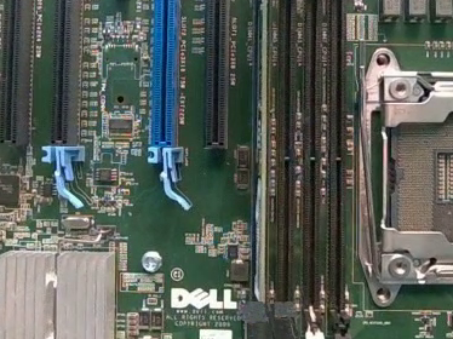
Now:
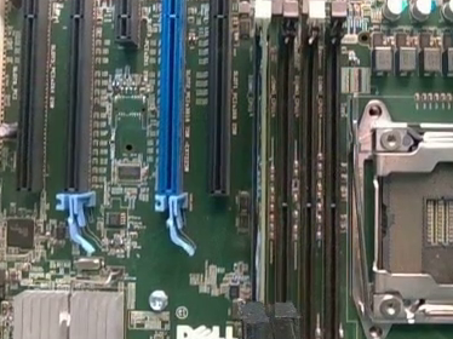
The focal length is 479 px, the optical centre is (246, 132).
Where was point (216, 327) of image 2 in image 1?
[213, 290]
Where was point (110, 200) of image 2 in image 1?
[101, 155]
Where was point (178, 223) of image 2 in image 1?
[173, 177]
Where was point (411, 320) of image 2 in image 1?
[421, 280]
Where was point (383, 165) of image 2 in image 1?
[391, 115]
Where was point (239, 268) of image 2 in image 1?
[238, 226]
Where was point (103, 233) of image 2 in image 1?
[93, 190]
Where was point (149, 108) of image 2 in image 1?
[142, 57]
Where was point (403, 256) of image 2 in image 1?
[413, 212]
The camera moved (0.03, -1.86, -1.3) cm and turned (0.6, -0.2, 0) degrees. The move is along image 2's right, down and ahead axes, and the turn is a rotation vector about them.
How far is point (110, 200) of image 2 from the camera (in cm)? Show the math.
Match in image 1: (101, 155)
Lens distortion: small
Corrected for the turn = (101, 155) rotated by (-0.6, 0.2, 0) degrees = (103, 160)
Disparity in y = 160 - 200 = -40 px
Pixels from centre = 160 - 132 = 28 px
Depth = (focal length × move down - pixels from centre × move ahead) / disparity = (479 × (-1.86) - 28 × (-1.3)) / (-40) = (-890.94 - (-36.4)) / (-40) = -854.54 / (-40) = 21.4 cm
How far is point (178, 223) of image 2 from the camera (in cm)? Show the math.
Match in image 1: (173, 177)
Lens distortion: small
Corrected for the turn = (173, 177) rotated by (-0.6, 0.2, 0) degrees = (175, 182)
Disparity in y = 182 - 223 = -41 px
Pixels from centre = 182 - 132 = 50 px
Depth = (focal length × move down - pixels from centre × move ahead) / disparity = (479 × (-1.86) - 50 × (-1.3)) / (-41) = (-890.94 - (-65)) / (-41) = -825.94 / (-41) = 20.1 cm
